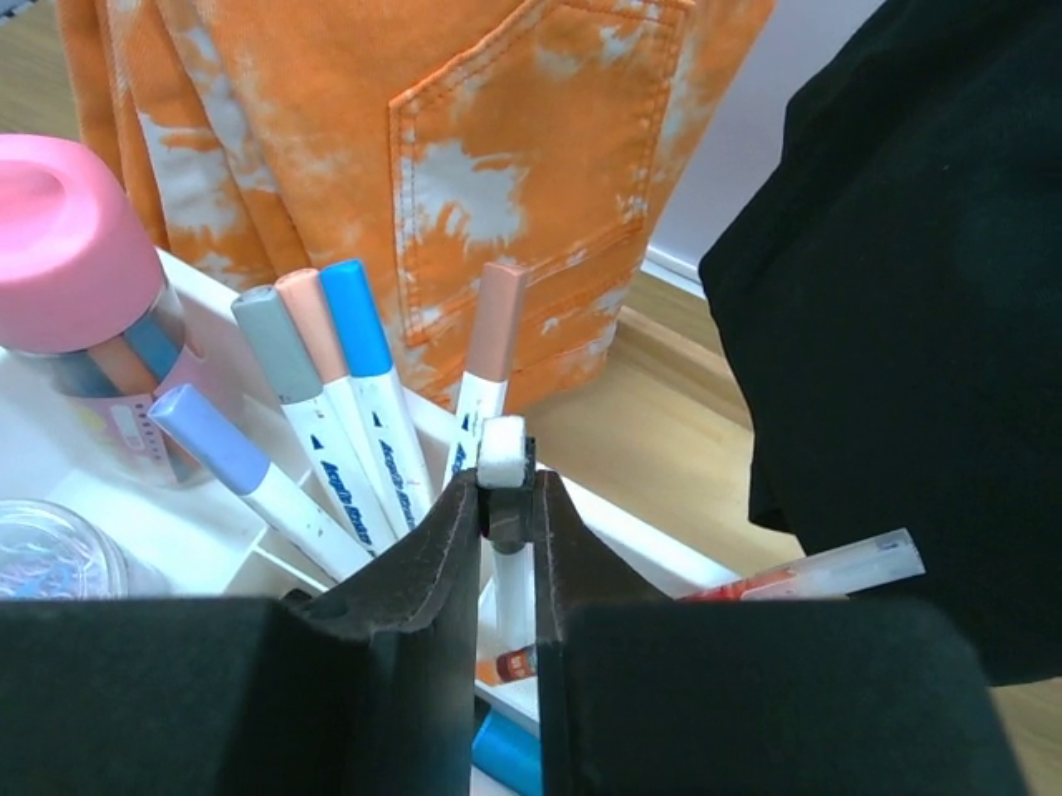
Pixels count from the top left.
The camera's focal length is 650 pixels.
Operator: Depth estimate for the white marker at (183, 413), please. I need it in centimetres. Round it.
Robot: about 15 centimetres
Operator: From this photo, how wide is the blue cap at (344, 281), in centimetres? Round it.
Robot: about 1 centimetre
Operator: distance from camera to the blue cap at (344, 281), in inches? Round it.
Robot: about 7 inches
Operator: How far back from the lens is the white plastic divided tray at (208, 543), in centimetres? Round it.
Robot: about 23 centimetres
